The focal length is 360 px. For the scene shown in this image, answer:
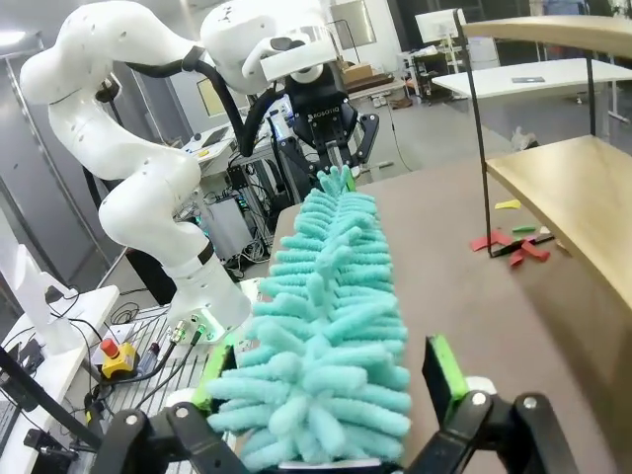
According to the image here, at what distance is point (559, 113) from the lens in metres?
2.664

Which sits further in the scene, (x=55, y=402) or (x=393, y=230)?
(x=393, y=230)

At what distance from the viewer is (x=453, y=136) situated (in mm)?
3299

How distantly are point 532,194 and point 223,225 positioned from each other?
2.269m

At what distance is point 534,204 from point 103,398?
918 millimetres

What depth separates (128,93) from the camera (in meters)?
4.130

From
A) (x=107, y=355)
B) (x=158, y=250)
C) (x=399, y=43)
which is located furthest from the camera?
(x=399, y=43)

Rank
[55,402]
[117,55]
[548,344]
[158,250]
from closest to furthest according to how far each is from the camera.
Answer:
[548,344], [55,402], [117,55], [158,250]

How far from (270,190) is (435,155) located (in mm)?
1592

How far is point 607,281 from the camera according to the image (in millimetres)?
208

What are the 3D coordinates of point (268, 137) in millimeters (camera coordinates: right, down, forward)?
(-298, -673, 2103)

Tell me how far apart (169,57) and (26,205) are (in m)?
3.192

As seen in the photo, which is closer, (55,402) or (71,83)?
(55,402)

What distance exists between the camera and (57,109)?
520 mm

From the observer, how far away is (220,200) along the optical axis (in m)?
2.359

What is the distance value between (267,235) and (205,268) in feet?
5.441

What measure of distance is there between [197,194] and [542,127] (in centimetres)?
281.6

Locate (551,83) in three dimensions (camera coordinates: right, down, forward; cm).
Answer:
(102.8, -71.7, 119.7)

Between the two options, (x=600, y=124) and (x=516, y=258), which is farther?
(x=600, y=124)

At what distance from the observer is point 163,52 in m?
0.503

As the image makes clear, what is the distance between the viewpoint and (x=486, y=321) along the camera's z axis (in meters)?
0.416

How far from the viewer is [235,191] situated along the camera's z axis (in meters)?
2.380

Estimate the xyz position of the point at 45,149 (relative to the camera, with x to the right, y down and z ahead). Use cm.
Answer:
(-269.4, -97.2, 271.1)
